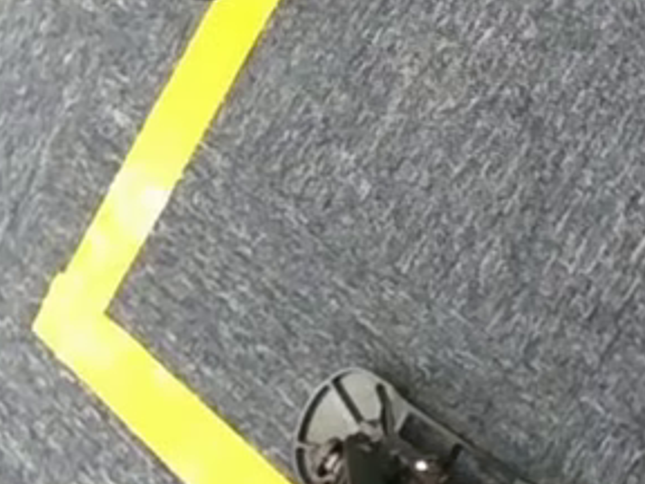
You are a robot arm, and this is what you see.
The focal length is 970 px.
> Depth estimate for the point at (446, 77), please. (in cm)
91.0 cm
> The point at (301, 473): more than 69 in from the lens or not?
Nope
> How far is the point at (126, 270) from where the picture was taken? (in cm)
109.4 cm
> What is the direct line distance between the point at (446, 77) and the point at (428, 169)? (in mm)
89 mm
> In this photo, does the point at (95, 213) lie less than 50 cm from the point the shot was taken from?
Nope
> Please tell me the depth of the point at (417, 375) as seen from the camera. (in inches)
35.7 in
